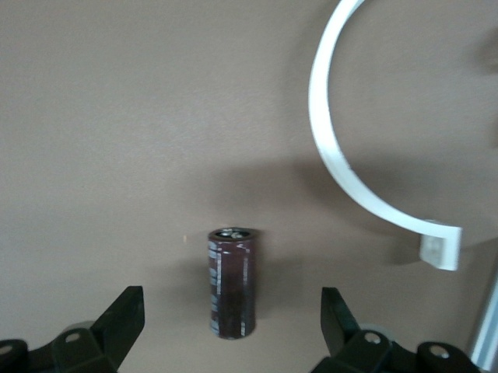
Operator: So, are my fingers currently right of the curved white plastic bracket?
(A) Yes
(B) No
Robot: B
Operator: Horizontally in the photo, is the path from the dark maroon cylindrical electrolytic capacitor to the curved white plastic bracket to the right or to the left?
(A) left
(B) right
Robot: B
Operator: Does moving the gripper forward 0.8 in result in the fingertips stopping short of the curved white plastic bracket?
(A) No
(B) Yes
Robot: A
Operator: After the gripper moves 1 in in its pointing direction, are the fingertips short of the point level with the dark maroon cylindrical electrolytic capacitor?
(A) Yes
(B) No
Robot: B
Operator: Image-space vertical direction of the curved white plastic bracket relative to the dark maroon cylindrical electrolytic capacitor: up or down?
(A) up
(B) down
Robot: A
